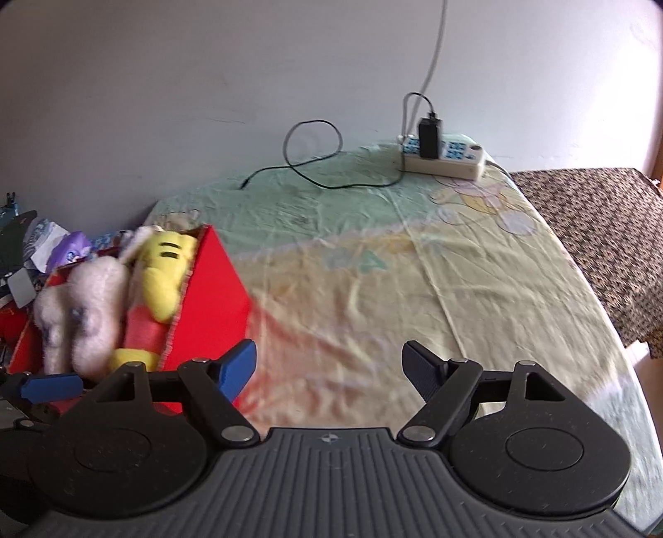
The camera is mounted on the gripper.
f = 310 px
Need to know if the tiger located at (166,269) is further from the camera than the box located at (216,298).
Nope
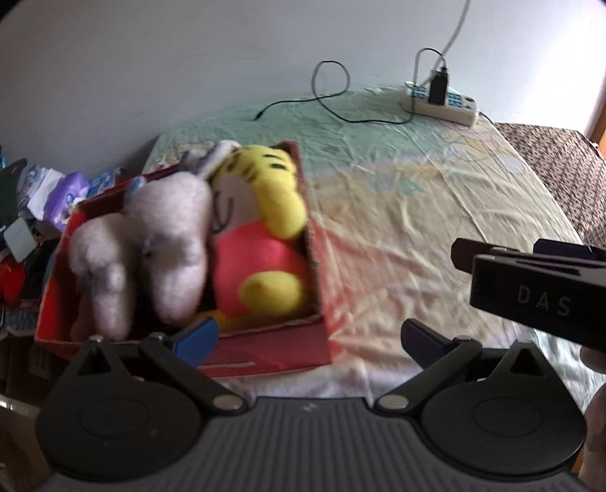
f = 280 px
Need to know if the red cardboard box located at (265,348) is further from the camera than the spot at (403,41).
Nope
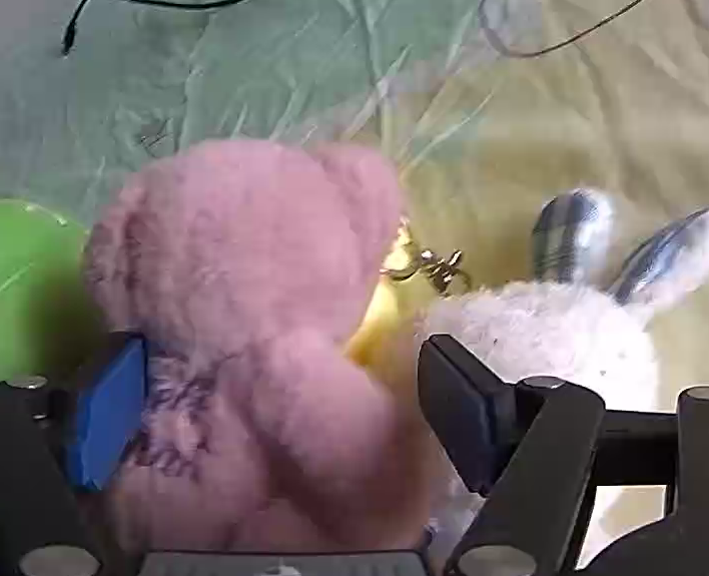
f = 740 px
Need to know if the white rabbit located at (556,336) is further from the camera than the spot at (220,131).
Nope
